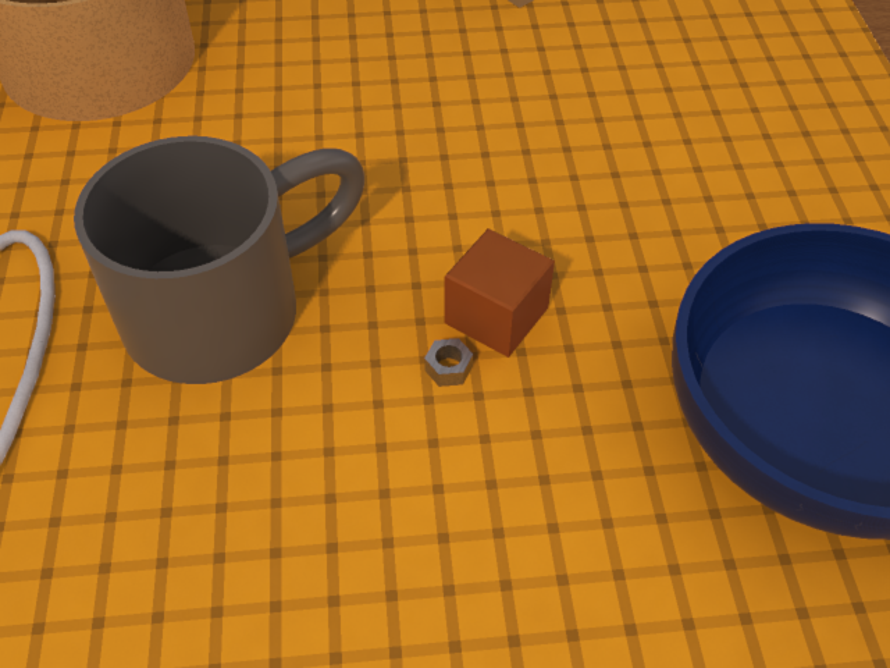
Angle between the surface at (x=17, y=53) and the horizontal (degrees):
90
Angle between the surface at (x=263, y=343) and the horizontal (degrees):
89
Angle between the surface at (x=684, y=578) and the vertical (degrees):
90
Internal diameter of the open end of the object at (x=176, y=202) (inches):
2.6
